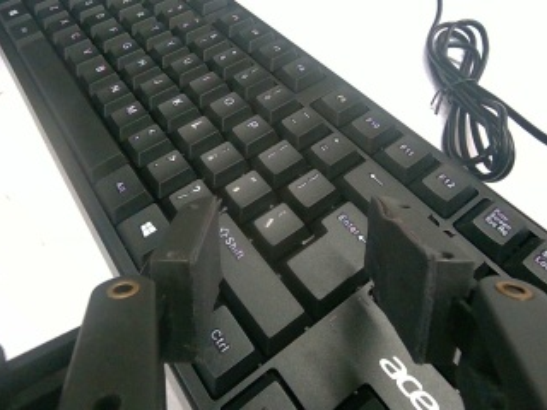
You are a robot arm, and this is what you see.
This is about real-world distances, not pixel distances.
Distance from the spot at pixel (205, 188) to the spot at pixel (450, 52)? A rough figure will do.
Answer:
Roughly 0.17 m.
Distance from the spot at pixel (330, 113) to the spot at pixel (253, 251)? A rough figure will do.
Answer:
Roughly 0.07 m.
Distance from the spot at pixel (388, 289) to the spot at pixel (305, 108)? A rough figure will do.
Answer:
Roughly 0.10 m.
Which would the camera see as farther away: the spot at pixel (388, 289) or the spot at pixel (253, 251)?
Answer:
The spot at pixel (253, 251) sits farther back.
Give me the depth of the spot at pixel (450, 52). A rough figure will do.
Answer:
It's 0.22 m away.
